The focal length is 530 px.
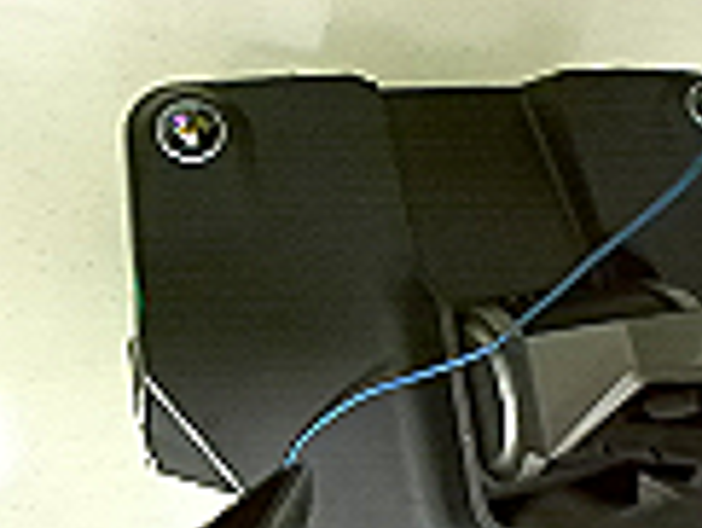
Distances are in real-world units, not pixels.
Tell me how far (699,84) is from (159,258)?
0.586m

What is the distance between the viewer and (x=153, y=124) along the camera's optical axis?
44.1 cm

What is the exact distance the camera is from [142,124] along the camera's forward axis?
44.1 cm

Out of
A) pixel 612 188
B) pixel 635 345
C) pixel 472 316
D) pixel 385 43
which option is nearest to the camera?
pixel 635 345

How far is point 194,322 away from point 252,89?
8.11 inches

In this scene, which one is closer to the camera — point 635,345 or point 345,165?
point 635,345

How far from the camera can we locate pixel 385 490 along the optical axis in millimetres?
382

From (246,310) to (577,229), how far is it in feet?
1.089

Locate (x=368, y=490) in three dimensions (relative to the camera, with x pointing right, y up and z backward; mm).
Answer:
(13, -165, -384)

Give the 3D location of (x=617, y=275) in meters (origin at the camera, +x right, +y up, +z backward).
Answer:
(0.254, -0.011, -0.487)

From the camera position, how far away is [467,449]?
0.366 m

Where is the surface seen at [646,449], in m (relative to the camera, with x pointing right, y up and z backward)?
(0.157, -0.099, -0.272)

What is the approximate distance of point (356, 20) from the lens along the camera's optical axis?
818 mm

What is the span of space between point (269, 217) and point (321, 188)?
0.167ft

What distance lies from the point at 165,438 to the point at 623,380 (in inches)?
12.36

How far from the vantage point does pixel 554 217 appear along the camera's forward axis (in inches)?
20.87

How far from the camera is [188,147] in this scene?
441 mm

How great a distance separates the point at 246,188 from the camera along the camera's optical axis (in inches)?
17.50

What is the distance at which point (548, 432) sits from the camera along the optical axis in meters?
0.303

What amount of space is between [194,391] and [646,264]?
427 millimetres

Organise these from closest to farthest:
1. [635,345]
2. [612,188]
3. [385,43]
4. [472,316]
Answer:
[635,345], [472,316], [612,188], [385,43]

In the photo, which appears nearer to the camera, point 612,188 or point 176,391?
point 176,391

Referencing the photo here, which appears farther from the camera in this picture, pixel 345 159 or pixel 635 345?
pixel 345 159
